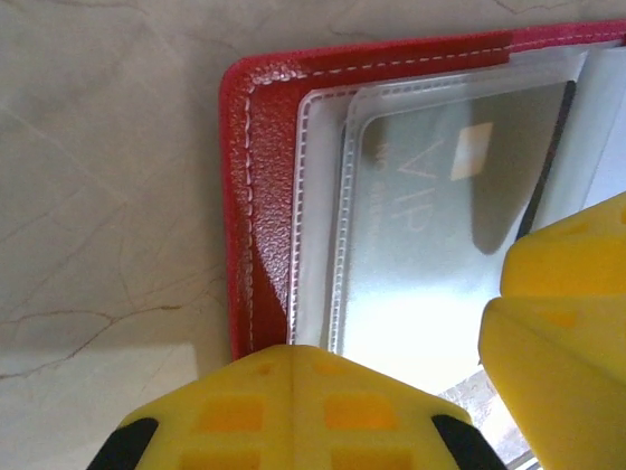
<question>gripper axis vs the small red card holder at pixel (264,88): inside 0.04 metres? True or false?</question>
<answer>false</answer>
